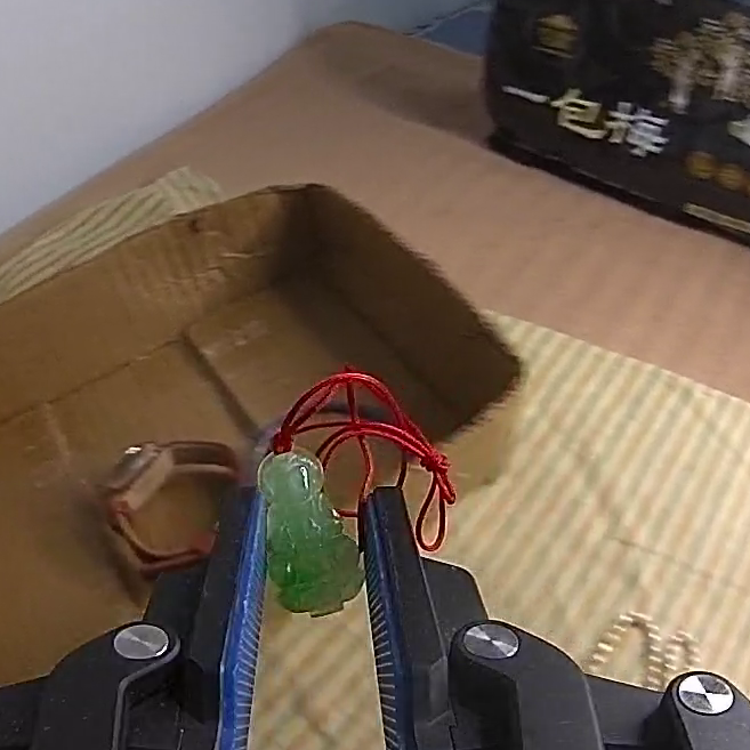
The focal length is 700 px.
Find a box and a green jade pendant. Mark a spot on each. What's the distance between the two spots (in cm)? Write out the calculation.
Box: at (199, 327), depth ~ 35.3 cm
Green jade pendant: at (313, 558), depth ~ 11.8 cm
Gap across the image ~ 7.1 cm
Depth gap = 35.3 - 11.8 = 23.5 cm
Total distance = sqrt(gap across the image**2 + depth gap**2) = sqrt(7.1**2 + 23.5**2) = 24.5 cm
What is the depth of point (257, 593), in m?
0.100
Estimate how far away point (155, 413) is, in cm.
32.2
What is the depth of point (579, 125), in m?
0.414
